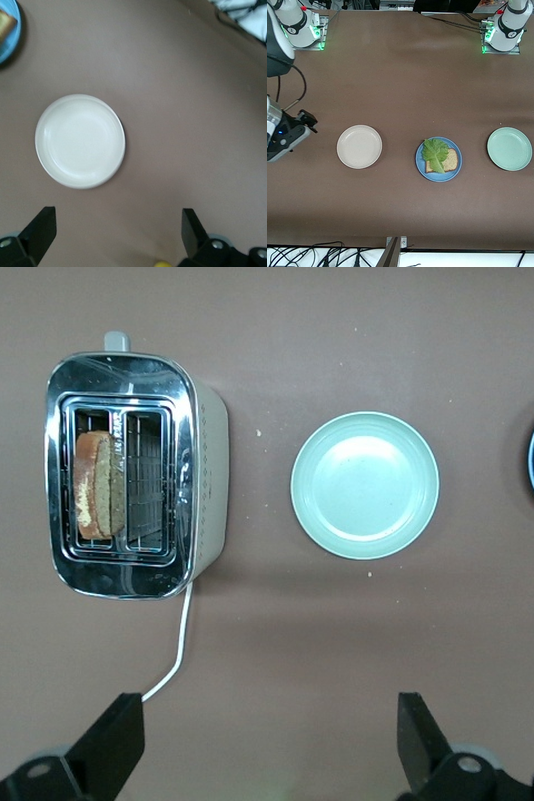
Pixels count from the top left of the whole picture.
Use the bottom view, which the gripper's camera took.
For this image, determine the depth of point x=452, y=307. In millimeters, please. 549mm
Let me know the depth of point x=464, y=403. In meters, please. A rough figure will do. 0.57m
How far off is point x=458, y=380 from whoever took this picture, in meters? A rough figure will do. 0.56m
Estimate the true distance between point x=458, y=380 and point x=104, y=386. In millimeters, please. 441mm
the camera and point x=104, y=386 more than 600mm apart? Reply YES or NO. NO
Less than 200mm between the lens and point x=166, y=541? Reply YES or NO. NO
